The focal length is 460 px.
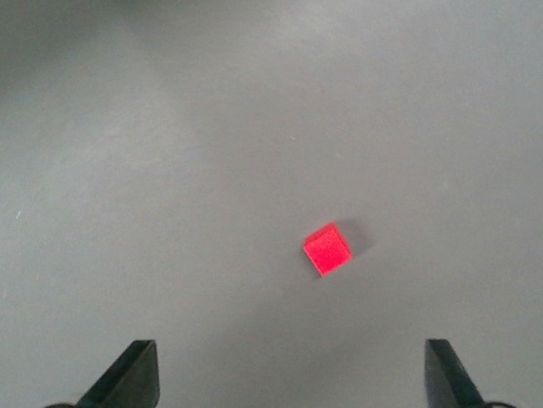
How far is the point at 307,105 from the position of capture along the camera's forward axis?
1.495 feet

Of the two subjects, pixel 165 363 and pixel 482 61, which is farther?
pixel 165 363

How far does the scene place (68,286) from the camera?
51.8cm

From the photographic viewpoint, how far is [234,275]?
49.5cm

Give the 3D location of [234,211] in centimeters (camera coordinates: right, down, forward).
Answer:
(-3.8, 0.7, 48.3)

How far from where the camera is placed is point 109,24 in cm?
46.3

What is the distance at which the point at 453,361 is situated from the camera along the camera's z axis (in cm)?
12.8

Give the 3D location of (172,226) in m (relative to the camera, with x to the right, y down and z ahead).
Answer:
(-0.104, 0.023, 0.493)

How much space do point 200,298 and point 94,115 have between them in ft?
0.722

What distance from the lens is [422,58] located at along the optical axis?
0.435m

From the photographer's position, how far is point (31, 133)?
1.611 ft

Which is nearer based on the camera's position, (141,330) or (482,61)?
(482,61)

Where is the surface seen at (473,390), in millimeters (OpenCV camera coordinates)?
(52, 48, 114)

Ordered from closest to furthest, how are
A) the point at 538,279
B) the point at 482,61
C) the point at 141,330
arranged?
the point at 482,61 < the point at 538,279 < the point at 141,330

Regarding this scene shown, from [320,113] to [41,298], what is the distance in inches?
14.39

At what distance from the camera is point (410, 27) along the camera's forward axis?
431 millimetres

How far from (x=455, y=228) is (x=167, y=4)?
0.369 meters

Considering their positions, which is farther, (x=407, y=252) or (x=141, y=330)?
(x=141, y=330)

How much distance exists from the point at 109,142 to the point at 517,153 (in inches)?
16.49

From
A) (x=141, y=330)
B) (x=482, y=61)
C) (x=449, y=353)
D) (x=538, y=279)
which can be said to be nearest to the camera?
(x=449, y=353)

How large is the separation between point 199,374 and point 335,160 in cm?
28.3

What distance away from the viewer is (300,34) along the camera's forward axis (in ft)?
1.458
